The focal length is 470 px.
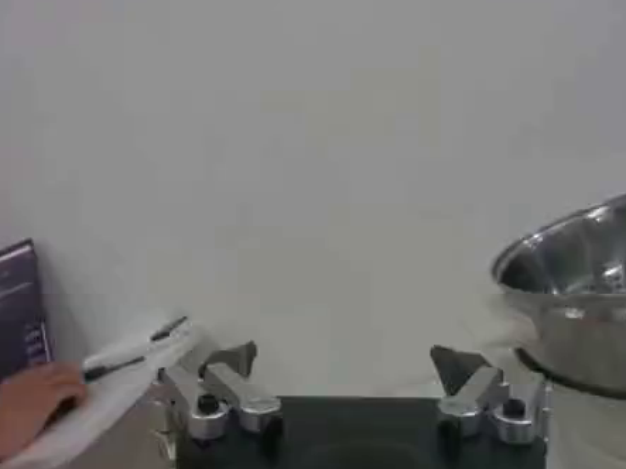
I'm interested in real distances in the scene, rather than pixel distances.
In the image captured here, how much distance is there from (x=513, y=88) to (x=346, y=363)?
498 mm

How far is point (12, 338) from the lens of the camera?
2.767 feet

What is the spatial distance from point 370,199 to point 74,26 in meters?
0.569

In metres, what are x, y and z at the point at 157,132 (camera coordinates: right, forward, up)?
(-0.257, 0.778, 0.169)

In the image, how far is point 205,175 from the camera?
77.4cm

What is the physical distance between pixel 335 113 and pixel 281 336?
14.91 inches

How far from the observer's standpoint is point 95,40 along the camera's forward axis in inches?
30.51

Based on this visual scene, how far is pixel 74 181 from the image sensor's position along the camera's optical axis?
0.824 m

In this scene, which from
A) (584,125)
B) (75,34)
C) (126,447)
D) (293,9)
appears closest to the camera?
(584,125)

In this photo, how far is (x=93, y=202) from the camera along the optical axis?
0.824 metres

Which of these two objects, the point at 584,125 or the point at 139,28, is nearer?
the point at 584,125

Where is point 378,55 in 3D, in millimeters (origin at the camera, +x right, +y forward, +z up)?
(96, 684, 263)

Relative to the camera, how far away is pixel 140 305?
0.839 meters

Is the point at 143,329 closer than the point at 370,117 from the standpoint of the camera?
No

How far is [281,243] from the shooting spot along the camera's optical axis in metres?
0.767

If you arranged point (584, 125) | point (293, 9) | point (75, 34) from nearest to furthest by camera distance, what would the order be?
point (584, 125)
point (293, 9)
point (75, 34)

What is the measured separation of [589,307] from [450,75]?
0.465m

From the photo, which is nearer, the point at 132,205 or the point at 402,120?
the point at 402,120

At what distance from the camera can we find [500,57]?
0.645 m

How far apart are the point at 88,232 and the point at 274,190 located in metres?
0.354

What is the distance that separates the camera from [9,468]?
0.481 metres

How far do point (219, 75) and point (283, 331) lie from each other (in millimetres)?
430

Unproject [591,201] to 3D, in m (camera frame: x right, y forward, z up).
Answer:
(0.397, 0.651, 0.047)
